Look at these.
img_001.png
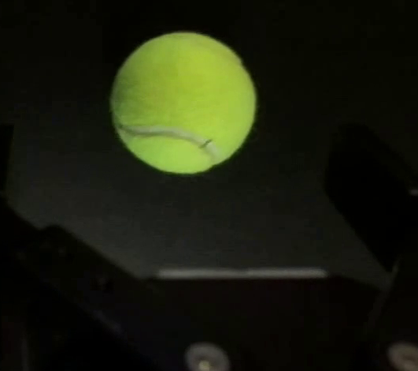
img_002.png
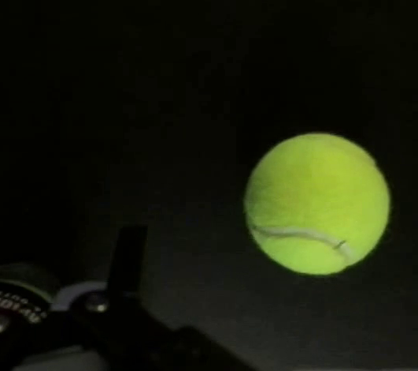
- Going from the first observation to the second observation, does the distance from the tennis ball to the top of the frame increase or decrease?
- increase
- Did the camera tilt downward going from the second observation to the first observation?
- yes
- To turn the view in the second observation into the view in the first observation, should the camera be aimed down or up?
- down
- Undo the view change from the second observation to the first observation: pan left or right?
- left
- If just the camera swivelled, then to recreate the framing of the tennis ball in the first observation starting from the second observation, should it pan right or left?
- right
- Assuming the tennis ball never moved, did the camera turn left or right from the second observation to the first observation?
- right
